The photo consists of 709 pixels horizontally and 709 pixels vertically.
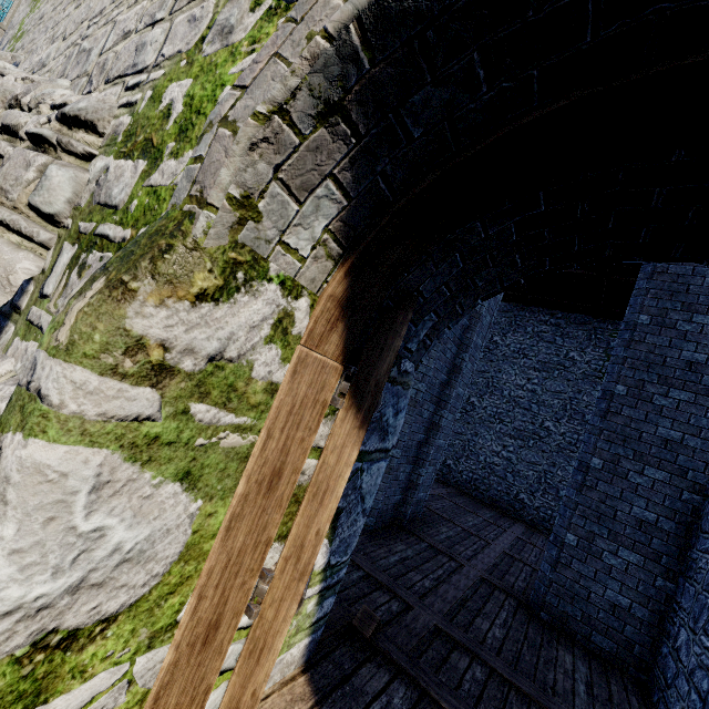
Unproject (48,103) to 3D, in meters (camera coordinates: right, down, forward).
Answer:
(-2.58, -2.11, 2.99)

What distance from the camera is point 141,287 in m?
1.15

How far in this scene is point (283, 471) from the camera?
1.86 metres

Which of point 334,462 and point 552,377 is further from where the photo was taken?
point 552,377

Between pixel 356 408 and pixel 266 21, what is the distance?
1.92 metres

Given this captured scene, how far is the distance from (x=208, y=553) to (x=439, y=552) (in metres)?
7.47

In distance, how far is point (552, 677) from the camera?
4805 millimetres

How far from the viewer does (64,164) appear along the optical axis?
2.27 metres

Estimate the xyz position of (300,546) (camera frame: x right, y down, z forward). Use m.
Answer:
(-0.30, 1.08, 2.00)

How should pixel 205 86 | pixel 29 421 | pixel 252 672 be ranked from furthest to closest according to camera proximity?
pixel 252 672 → pixel 205 86 → pixel 29 421

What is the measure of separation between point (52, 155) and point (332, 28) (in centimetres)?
242

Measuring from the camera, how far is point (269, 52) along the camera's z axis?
1219 millimetres

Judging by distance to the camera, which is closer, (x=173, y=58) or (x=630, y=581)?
(x=173, y=58)

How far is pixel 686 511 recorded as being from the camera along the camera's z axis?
235 inches

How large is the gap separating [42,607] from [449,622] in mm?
5493

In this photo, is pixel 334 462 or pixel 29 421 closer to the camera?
pixel 29 421

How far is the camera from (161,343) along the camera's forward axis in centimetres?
120

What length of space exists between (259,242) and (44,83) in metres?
3.79

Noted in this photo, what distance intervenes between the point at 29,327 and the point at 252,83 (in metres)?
1.88

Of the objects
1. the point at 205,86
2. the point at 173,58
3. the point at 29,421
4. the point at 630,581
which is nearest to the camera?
the point at 29,421

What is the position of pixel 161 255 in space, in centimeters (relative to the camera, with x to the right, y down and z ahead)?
(-64, -33, 118)

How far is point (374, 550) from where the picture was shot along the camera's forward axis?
21.5 feet

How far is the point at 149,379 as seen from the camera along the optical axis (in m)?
1.20
